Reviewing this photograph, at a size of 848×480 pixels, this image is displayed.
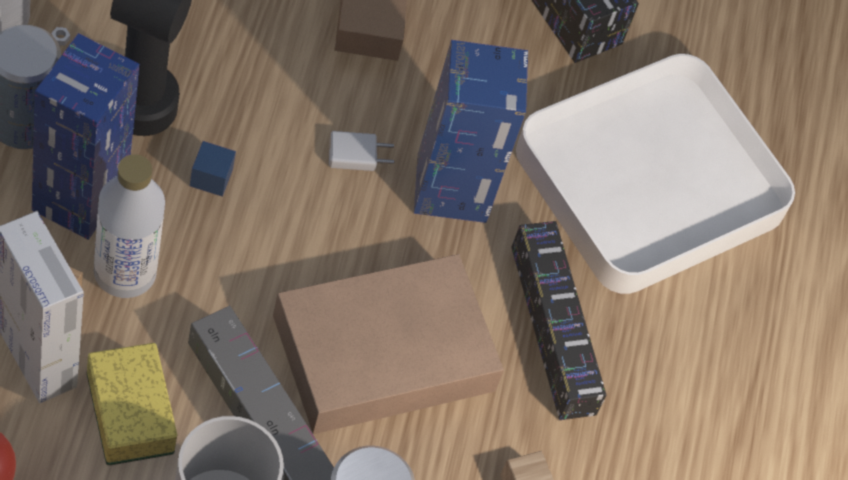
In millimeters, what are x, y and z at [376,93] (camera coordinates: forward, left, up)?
(2310, 48, 148)

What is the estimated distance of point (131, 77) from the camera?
203.2 cm

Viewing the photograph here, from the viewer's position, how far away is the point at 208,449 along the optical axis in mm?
2021

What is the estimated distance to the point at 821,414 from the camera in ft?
7.223

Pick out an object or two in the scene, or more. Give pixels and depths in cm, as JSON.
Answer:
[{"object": "plug", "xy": [355, 151], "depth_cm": 225.1}, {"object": "sponge", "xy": [131, 404], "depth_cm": 204.5}]

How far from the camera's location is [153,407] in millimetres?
2047

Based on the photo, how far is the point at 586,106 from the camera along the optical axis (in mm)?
2333

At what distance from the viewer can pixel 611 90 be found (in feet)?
7.655

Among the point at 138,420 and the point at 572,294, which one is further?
the point at 572,294

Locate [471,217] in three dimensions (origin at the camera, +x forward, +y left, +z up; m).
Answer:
(2.243, -0.047, 0.022)

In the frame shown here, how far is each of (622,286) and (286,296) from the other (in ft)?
1.108

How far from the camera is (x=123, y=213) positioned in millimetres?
2028

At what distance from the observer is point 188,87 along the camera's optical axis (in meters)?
2.277

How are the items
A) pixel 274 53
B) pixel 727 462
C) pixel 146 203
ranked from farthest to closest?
pixel 274 53
pixel 727 462
pixel 146 203

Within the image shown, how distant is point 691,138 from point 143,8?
600 mm

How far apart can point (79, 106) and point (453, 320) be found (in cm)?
40.5

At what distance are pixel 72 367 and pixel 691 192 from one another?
26.03 inches

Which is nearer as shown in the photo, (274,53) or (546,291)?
(546,291)
